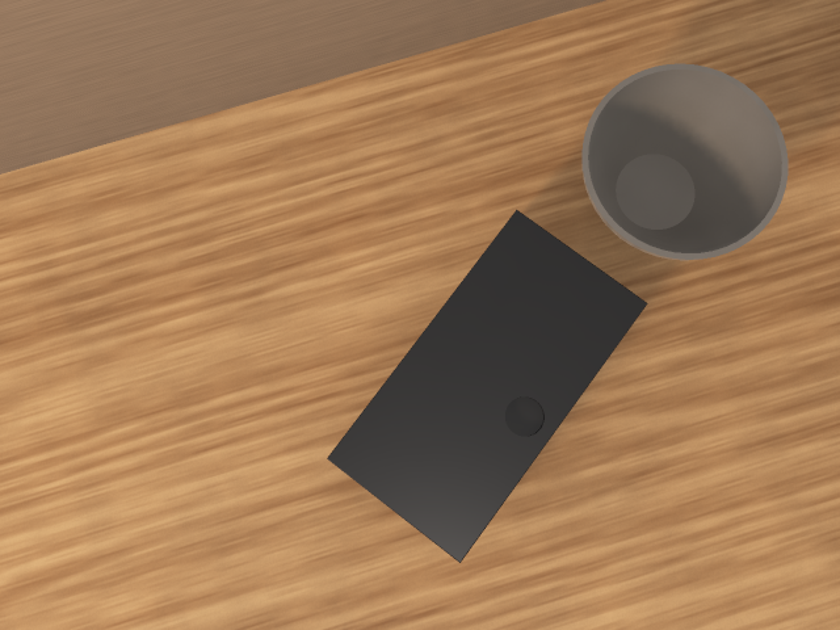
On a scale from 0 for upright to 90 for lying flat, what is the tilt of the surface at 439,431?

90 deg

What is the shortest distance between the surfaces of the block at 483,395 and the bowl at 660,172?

1.7 centimeters

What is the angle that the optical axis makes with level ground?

81 deg

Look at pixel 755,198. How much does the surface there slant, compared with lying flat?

67 deg

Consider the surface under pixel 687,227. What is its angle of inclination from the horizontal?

53 deg

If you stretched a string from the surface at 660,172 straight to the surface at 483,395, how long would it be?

16.0 centimeters

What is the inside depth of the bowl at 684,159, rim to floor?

4.8 centimeters

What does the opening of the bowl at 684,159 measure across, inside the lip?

9.1 centimeters

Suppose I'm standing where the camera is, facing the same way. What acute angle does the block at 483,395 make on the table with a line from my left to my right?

53 deg

